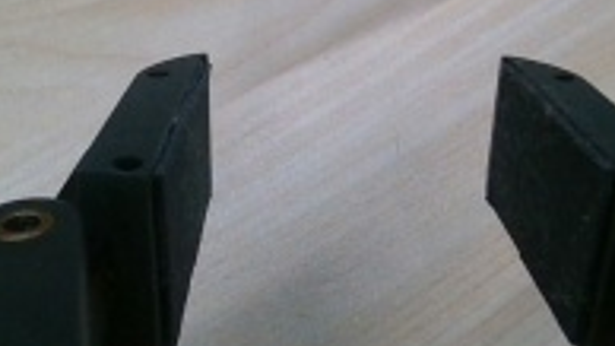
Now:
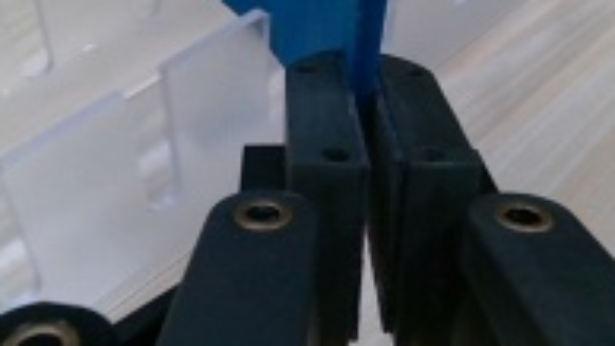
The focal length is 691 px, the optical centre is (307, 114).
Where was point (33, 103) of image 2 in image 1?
out of view
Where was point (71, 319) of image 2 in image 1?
on the gripper
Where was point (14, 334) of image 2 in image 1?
on the gripper
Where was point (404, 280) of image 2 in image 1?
on the gripper
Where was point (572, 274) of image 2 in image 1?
on the gripper
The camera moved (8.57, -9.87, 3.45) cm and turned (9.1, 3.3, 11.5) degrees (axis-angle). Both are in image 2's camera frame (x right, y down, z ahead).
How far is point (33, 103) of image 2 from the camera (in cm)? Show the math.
Match in image 1: out of view, so can't triangulate
Estimated depth ≈ 20.8 cm
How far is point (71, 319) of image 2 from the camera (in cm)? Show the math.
Match in image 1: it moves with the camera, so can't triangulate
Estimated depth ≈ 6.4 cm
